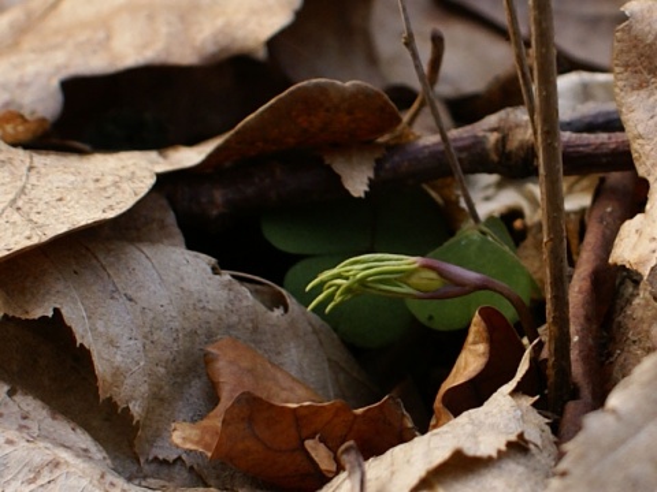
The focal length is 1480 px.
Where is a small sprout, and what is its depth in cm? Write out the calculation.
Position in the image: (411, 282)
Opposite edges: (320, 274), (523, 301)
Apparent span = √((523 − 320)² + (301 − 274)²) = 205 px
Actual span ≈ 2.8 cm
Distance from the camera = focal length × actual span / apparent span = 1480 × 2.8 / 205 = 20.2 cm
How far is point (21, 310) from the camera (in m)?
0.210
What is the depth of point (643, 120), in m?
0.212
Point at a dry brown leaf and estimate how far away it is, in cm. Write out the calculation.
Position in the image: (308, 120)
Opposite edges: (196, 167), (390, 101)
Apparent span = √((390 − 196)² + (167 − 101)²) = 205 px
Actual span ≈ 3.3 cm
Distance from the camera = focal length × actual span / apparent span = 1480 × 3.3 / 205 = 23.8 cm
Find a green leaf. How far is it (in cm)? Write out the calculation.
Position in the image: (359, 226)
Opposite edges: (263, 230), (445, 222)
Apparent span = √((445 − 263)² + (230 − 222)²) = 182 px
Actual span ≈ 3.1 cm
Distance from the camera = focal length × actual span / apparent span = 1480 × 3.1 / 182 = 25.2 cm
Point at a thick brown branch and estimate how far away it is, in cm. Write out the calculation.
Position in the image: (390, 170)
Opposite edges: (169, 194), (624, 137)
Apparent span = √((624 − 169)² + (194 − 137)²) = 459 px
Actual span ≈ 7.6 cm
Distance from the camera = focal length × actual span / apparent span = 1480 × 7.6 / 459 = 24.5 cm
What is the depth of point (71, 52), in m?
0.277
